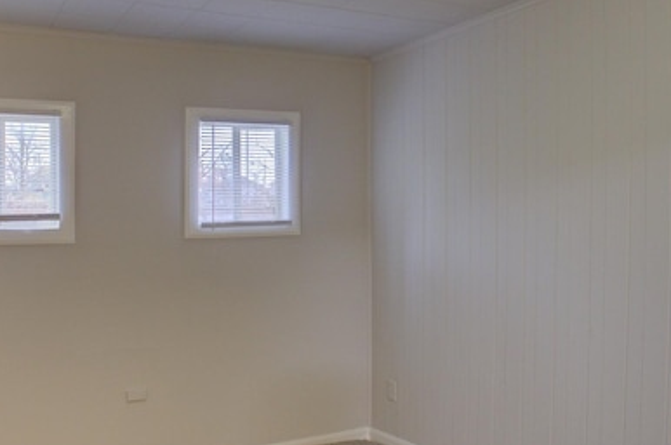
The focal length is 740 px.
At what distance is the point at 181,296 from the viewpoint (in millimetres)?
4425

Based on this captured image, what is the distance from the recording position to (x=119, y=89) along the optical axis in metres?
4.25

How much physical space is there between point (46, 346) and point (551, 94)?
2958 mm

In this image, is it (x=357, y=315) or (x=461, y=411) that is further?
(x=357, y=315)

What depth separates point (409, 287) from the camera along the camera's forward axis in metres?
4.61

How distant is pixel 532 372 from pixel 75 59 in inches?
117

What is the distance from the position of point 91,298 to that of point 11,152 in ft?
2.93

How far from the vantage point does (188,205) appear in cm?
441

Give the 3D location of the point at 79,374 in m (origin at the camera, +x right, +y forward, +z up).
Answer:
(-1.42, 4.14, -0.84)

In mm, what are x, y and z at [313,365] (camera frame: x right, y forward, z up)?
(-140, 4807, -930)

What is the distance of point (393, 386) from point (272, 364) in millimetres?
795

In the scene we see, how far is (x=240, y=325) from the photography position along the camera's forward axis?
15.1ft

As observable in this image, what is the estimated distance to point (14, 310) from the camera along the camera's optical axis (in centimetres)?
399

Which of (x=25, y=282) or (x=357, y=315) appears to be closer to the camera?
(x=25, y=282)

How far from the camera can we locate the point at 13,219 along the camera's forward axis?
3984mm

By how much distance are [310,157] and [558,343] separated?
2.03 m

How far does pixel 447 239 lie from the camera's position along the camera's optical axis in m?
4.27

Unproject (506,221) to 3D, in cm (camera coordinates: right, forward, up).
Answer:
(89, 384, 0)

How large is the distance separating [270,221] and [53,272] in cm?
131

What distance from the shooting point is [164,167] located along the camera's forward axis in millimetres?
4362
